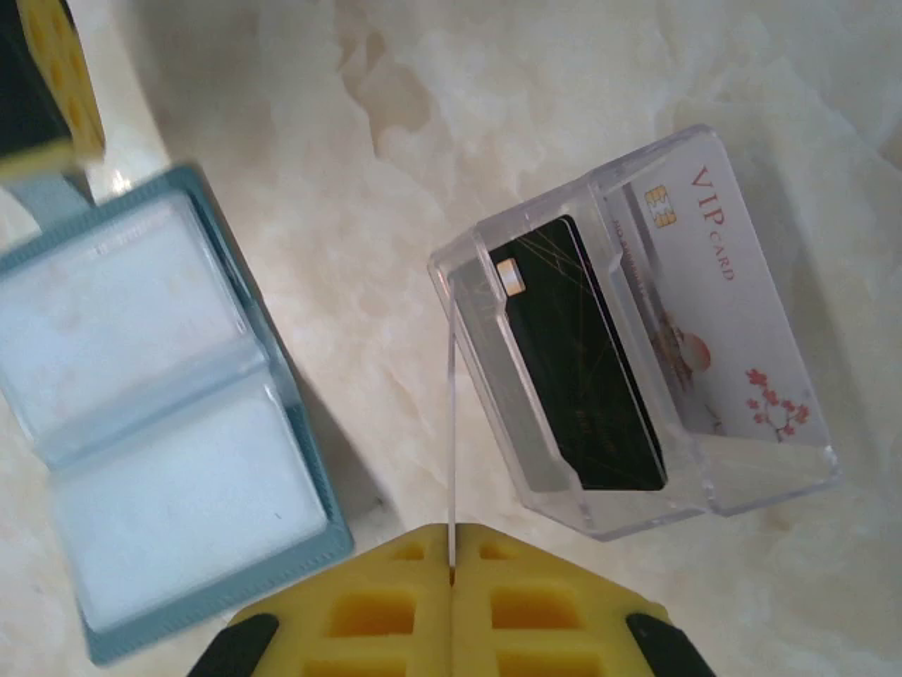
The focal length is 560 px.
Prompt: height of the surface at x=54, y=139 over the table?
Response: Its height is 7.3 centimetres.

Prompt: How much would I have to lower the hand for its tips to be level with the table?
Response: The tips are 11.9 centimetres up.

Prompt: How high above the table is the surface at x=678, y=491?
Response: Its height is 4.9 centimetres.

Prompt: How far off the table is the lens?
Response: It's 21.0 centimetres up.

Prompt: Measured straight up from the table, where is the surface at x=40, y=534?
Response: Its height is 0.0 centimetres.

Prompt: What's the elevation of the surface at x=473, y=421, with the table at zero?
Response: It's 0.0 centimetres up.

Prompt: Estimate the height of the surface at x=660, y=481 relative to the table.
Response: Its height is 5.0 centimetres.

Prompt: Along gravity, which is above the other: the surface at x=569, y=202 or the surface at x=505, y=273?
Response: The surface at x=569, y=202 is higher.

